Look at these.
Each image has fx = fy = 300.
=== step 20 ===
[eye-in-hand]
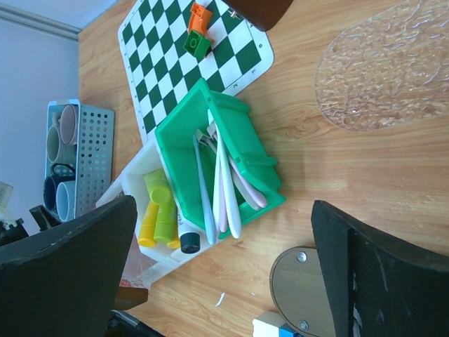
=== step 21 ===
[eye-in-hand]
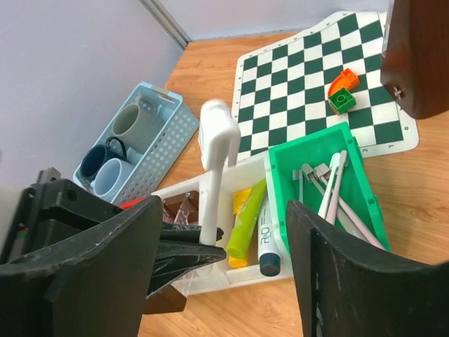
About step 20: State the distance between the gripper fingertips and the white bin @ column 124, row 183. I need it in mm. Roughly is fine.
about 405 millimeters
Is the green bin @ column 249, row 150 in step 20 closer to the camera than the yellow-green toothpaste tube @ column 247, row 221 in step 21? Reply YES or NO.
YES
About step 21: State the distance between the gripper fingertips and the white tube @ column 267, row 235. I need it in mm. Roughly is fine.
about 285 millimeters
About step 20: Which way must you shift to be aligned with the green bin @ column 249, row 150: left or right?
right
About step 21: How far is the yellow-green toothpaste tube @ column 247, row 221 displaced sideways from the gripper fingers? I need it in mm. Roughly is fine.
24 millimeters to the right
